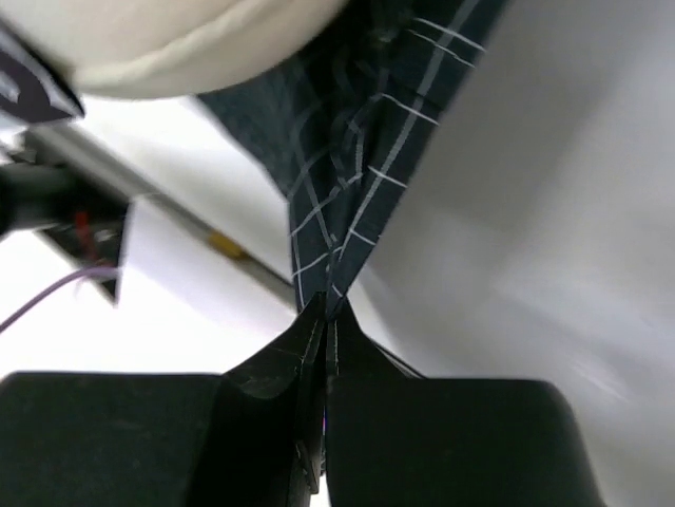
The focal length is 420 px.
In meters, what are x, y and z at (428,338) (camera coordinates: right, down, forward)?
(0.050, 0.054, 0.252)

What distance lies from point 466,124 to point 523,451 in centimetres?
21.4

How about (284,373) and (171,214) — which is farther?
(171,214)

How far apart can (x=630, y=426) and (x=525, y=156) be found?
14.5cm

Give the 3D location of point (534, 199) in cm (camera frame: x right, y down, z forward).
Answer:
(9.5, -2.6, 21.0)

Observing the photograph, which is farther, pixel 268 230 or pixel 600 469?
pixel 268 230

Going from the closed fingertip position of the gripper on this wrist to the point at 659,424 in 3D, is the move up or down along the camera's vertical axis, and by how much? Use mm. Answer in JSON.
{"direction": "down", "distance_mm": 65}

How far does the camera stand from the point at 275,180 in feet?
0.92

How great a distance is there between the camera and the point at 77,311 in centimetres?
45.3

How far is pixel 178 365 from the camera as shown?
14.82 inches

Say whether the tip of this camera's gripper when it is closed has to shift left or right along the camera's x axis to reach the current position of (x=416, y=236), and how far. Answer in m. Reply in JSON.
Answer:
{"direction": "right", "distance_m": 0.047}

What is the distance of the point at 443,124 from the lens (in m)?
0.23

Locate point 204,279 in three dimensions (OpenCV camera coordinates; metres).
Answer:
(-0.117, 0.024, 0.338)

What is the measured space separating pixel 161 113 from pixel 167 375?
35.4 cm

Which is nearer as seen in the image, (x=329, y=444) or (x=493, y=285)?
(x=329, y=444)

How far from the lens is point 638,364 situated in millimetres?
199

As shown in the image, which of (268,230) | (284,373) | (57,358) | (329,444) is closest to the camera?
(329,444)

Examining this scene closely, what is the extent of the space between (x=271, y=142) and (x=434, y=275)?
0.13 metres

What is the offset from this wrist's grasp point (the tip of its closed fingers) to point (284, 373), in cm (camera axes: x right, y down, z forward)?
(-0.6, 0.4, -7.1)

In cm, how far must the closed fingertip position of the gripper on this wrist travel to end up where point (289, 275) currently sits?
15.3

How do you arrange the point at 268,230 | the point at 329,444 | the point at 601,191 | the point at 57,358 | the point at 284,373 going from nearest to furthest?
the point at 329,444
the point at 284,373
the point at 601,191
the point at 268,230
the point at 57,358

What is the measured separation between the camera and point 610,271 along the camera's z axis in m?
0.20

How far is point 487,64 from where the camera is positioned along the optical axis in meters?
0.21

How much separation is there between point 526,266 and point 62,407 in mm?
219

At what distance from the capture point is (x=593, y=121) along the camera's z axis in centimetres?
19.2

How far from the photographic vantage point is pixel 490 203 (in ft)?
0.72

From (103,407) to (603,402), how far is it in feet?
0.79
